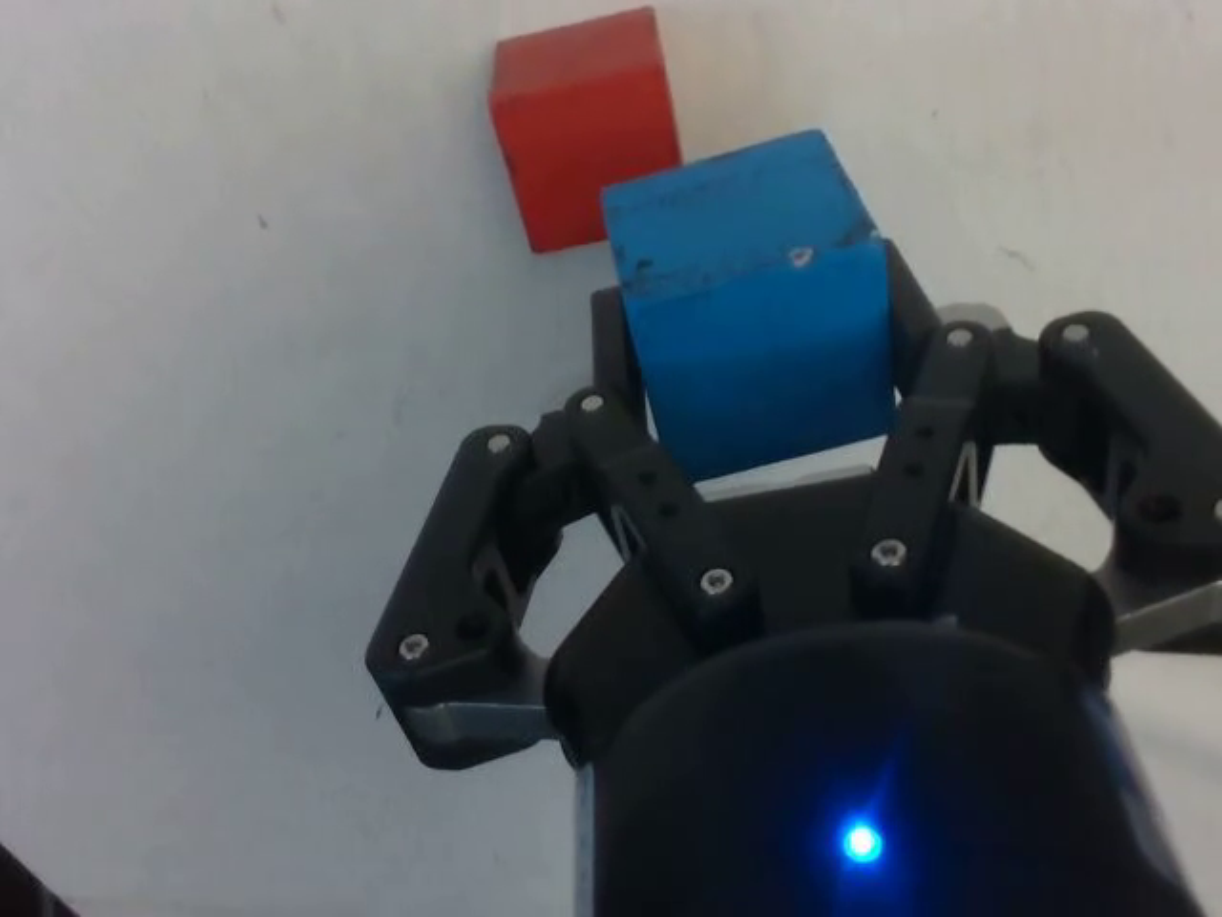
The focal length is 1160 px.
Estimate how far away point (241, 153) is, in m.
0.378
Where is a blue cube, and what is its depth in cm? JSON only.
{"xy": [758, 331], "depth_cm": 20.5}
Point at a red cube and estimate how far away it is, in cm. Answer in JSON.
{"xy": [583, 128], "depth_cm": 32.1}
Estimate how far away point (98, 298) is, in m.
0.410
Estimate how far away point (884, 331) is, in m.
0.207
